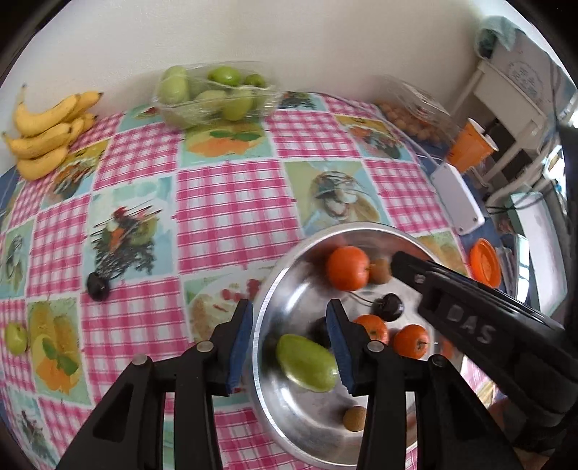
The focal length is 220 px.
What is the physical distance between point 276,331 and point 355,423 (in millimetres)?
110

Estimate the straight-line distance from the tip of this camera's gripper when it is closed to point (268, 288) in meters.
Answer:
0.035

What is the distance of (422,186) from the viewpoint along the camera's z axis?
0.983ft

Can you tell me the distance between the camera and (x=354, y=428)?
0.450ft

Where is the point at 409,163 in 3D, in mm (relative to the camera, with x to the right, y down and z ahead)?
(205, -144, 315)

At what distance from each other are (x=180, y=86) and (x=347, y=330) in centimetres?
32.4

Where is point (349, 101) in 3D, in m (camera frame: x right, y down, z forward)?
(0.119, -0.287, 0.353)

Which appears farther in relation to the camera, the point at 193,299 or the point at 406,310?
the point at 406,310

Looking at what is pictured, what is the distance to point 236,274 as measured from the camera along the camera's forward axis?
194 millimetres

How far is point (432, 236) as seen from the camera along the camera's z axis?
262 millimetres

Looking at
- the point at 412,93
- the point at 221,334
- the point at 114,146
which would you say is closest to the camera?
the point at 221,334

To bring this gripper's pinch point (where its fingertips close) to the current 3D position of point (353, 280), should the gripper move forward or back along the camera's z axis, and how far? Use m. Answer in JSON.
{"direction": "forward", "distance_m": 0.053}

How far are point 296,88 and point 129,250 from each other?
1.287 feet

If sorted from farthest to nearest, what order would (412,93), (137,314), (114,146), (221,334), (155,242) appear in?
(412,93) → (114,146) → (155,242) → (137,314) → (221,334)

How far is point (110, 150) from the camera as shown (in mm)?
224

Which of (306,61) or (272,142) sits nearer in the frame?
(272,142)

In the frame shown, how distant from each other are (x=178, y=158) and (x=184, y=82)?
4.60 inches

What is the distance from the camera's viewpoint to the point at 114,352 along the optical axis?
0.140 meters

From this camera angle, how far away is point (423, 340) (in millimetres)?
165

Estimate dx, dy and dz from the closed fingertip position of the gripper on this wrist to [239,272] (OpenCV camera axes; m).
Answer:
(-0.044, -0.013, 0.065)

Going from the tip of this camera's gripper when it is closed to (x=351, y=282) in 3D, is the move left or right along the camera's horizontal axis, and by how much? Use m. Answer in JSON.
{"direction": "right", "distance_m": 0.055}

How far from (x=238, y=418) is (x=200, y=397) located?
0.453 feet

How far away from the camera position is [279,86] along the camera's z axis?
0.256 metres

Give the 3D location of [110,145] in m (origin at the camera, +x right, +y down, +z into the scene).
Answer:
(-0.271, -0.158, 0.229)

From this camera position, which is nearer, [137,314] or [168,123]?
[137,314]

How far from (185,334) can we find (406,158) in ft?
1.308

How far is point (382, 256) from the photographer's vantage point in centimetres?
21.9
